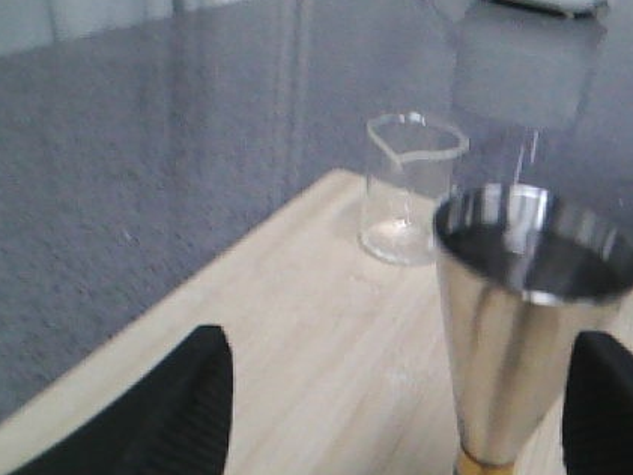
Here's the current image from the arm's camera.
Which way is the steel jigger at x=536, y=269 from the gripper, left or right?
Right, as far as I can tell.
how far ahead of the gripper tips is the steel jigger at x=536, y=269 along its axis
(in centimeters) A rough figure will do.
Around 6 centimeters to go.
